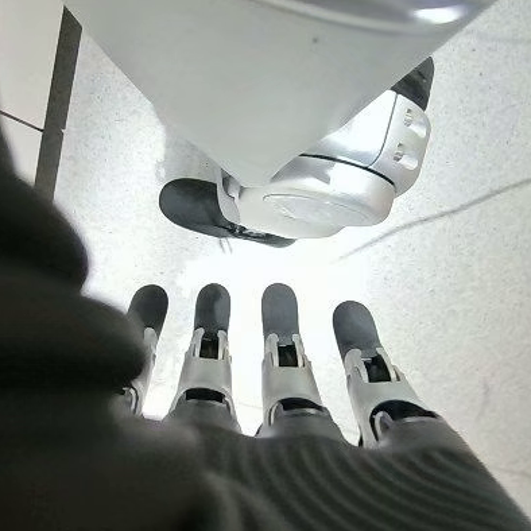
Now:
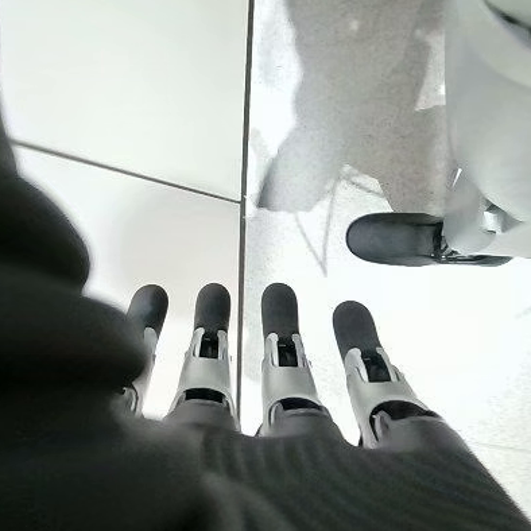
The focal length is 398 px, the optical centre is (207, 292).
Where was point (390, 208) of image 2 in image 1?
[201, 174]
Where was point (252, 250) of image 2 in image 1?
[61, 189]
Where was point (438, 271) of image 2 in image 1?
[234, 244]
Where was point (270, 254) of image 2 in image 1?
[80, 198]
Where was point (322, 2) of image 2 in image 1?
out of view
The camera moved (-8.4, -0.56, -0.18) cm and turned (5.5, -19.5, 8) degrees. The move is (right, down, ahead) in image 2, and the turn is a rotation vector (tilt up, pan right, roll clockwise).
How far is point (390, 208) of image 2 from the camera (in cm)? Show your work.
In image 1: (201, 174)
Lens distortion: small
Without the rotation = (201, 174) rotated by (-5.5, 19.5, -8) degrees = (325, 203)
Shift in x = 325 - 390 = -65 px
Pixels from centre = 325 - 207 = 118 px
Depth = (focal length * move right - pixels from centre * move ahead) / shift = (398 * (-8.4) - 118 * (-0.18)) / (-65) = (-3343.2 - (-21.24)) / (-65) = -3321.96 / (-65) = 51.1 cm
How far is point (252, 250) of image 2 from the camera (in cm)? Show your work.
In image 1: (61, 189)
Lens distortion: small
Without the rotation = (61, 189) rotated by (-5.5, 19.5, -8) degrees = (194, 245)
Shift in x = 194 - 252 = -58 px
Pixels from centre = 194 - 207 = -13 px
Depth = (focal length * move right - pixels from centre * move ahead) / shift = (398 * (-8.4) - (-13) * (-0.18)) / (-58) = (-3343.2 - 2.34) / (-58) = -3345.54 / (-58) = 57.7 cm
